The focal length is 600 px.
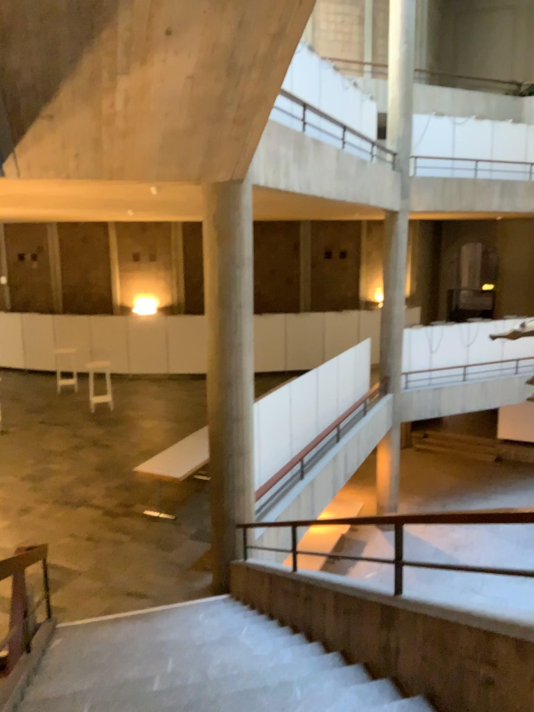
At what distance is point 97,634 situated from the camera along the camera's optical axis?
4672 mm

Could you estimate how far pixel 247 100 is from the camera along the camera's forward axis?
4797mm

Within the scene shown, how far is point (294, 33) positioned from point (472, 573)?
3936mm

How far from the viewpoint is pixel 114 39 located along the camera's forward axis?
420 centimetres

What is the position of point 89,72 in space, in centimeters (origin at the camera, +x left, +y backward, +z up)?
(132, -446, 206)

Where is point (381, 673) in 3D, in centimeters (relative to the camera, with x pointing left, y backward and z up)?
(-61, -317, -173)

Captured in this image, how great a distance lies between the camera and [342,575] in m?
3.91

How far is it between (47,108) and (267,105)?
1.75 m

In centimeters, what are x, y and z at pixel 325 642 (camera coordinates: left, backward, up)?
(-38, -378, -187)

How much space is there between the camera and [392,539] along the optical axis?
128 inches

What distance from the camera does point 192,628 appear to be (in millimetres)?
4527

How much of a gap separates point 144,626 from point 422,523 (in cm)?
314

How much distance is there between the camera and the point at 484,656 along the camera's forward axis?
2.26m

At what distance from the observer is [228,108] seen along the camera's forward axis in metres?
4.82

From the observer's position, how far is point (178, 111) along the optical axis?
4816 millimetres

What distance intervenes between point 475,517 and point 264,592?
2.96 metres
